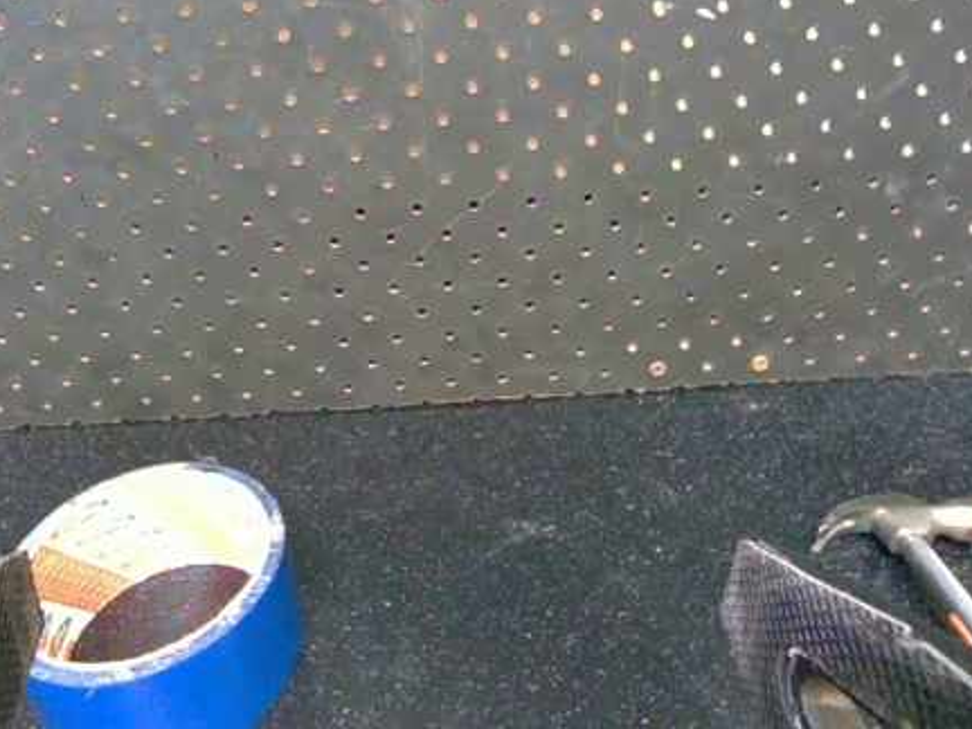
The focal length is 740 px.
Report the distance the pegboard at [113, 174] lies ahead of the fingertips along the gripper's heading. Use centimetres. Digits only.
24.5
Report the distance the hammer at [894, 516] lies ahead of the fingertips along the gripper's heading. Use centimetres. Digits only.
13.5
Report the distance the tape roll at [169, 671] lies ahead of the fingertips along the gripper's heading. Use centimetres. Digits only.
6.0
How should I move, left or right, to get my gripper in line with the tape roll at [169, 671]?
left
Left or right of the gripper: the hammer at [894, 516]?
right
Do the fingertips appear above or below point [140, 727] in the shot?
above
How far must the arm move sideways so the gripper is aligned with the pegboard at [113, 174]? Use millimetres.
124 to the left
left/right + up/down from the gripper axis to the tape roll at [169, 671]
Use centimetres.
6.1 to the left, 10.5 down
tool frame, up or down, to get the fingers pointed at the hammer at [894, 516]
down
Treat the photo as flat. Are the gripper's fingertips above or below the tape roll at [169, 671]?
above
